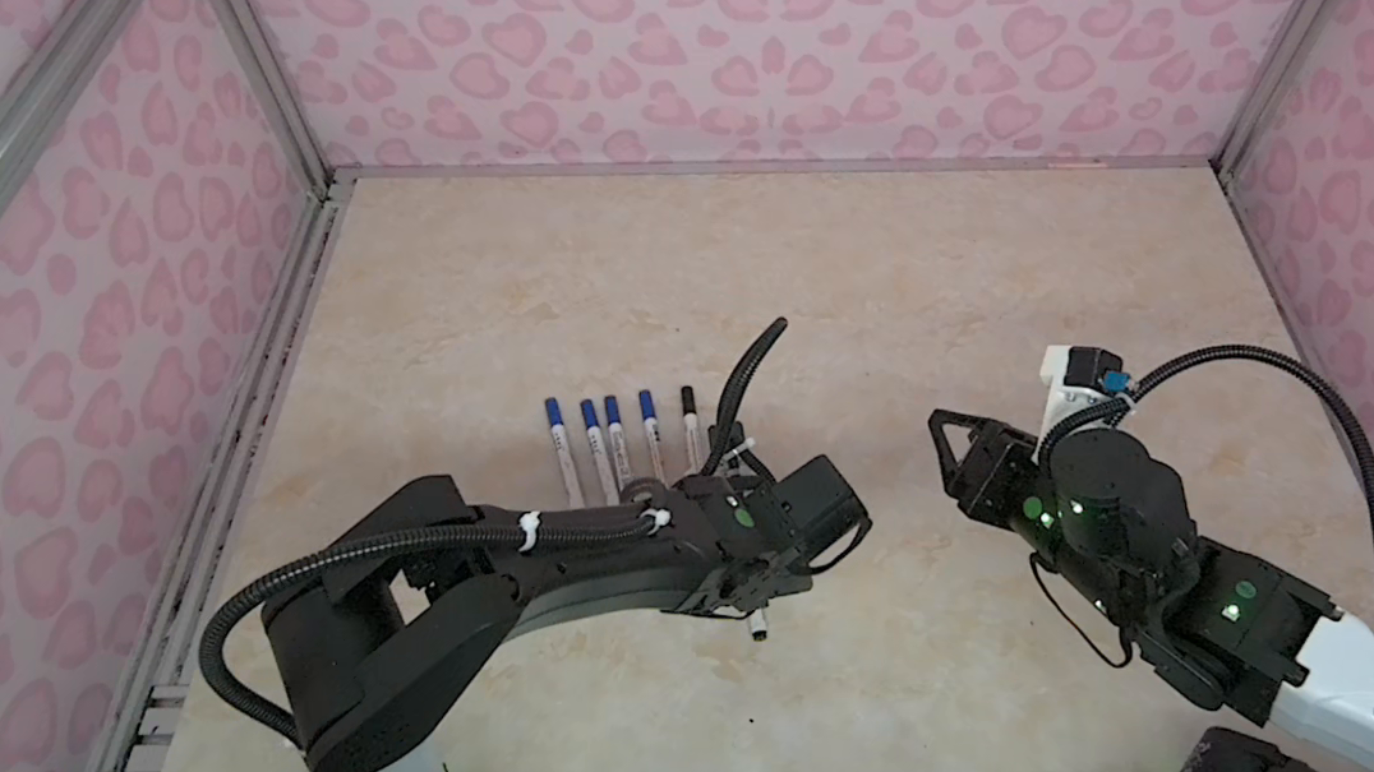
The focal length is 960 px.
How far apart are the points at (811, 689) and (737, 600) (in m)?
0.252
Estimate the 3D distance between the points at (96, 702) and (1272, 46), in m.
1.394
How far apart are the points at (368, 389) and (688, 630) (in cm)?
43.5
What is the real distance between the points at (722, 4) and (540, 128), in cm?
29.6
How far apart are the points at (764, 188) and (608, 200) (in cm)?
19.8
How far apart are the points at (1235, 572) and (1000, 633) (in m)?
0.337
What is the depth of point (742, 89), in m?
1.175
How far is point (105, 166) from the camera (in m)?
0.875
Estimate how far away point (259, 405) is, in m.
1.044
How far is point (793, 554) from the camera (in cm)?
69.3
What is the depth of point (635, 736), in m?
0.812
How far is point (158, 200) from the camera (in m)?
0.952
